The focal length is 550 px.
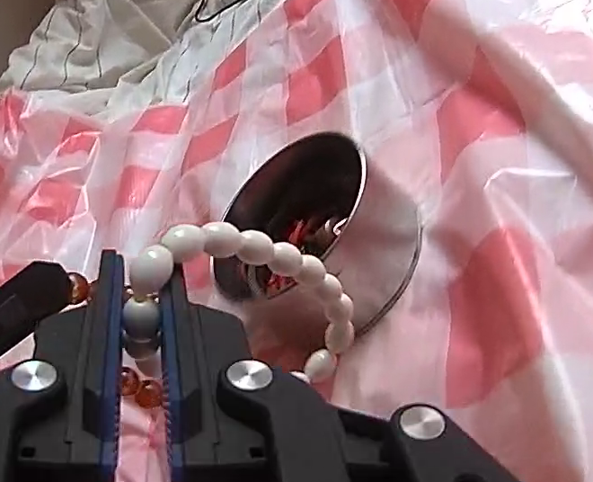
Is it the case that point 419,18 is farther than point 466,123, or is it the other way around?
point 419,18

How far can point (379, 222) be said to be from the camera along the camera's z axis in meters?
0.239

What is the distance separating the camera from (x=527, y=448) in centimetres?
14.8

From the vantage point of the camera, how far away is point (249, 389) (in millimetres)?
82

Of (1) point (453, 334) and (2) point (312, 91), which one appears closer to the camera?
(1) point (453, 334)

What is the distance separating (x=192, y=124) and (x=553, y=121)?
377mm

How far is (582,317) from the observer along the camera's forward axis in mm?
162

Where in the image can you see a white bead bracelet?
(281, 261)

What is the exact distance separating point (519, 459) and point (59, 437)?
0.134 meters

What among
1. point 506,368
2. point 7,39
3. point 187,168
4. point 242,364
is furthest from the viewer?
point 7,39

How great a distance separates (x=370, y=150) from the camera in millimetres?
317

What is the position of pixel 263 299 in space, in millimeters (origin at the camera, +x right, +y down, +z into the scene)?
(-14, 25, 239)

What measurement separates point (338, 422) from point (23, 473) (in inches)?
1.78

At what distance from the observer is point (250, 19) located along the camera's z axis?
0.560m

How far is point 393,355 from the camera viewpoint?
0.230 meters

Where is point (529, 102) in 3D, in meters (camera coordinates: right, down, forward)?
(0.104, -0.053, 0.220)

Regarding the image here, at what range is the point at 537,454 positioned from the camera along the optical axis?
0.468 ft

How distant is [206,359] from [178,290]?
0.94 inches
